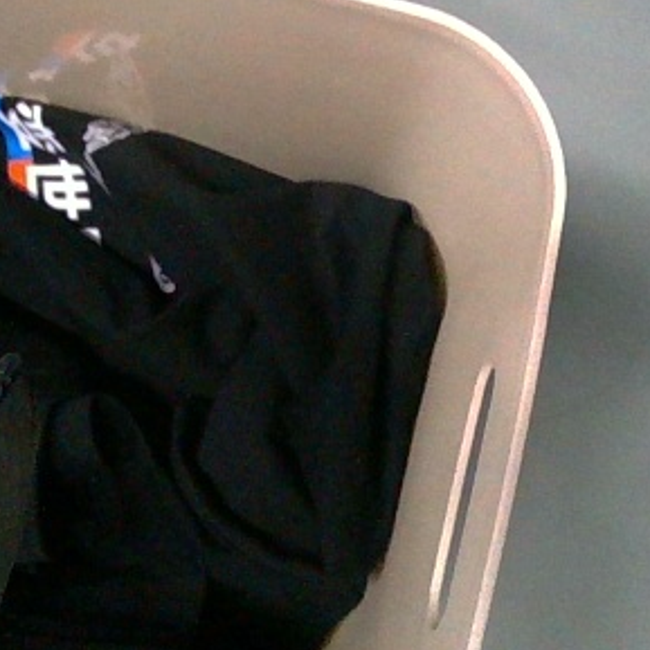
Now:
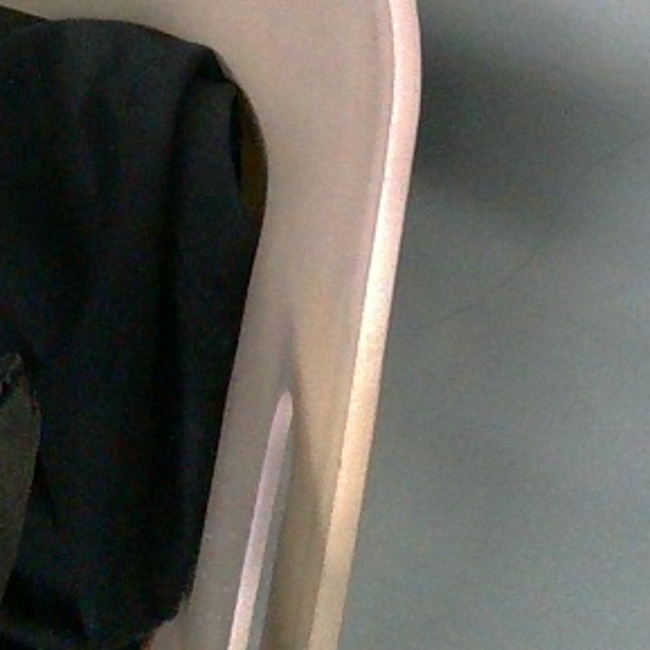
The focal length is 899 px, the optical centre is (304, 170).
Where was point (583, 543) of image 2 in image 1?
out of view
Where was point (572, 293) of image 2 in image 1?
out of view
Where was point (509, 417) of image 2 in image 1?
[608, 494]
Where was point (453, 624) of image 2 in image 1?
out of view
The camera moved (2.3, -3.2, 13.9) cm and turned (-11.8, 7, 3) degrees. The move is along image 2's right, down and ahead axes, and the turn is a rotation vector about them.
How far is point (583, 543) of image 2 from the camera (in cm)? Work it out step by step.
In image 1: out of view, so can't triangulate
Depth ≈ 31.5 cm
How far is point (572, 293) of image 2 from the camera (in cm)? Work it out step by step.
In image 1: out of view, so can't triangulate
Depth ≈ 31.9 cm
